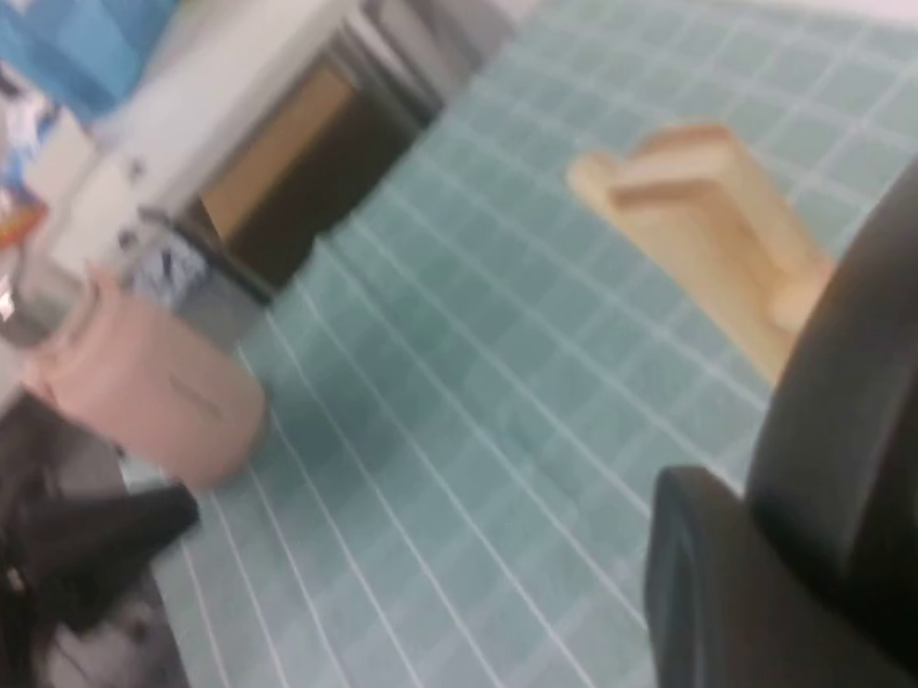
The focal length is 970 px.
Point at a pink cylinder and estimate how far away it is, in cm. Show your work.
Position in the image: (147, 384)
Opposite edges: (62, 326), (249, 452)
Span in the image = √((249 − 62)² + (452 − 326)²) = 225 px
Physical span ≈ 18.2 cm
Depth = focal length × physical span ÷ span in the image = 970 × 18.2 ÷ 225 = 78.5 cm
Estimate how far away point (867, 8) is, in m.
0.641
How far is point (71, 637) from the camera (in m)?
0.478
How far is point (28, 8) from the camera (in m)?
1.585
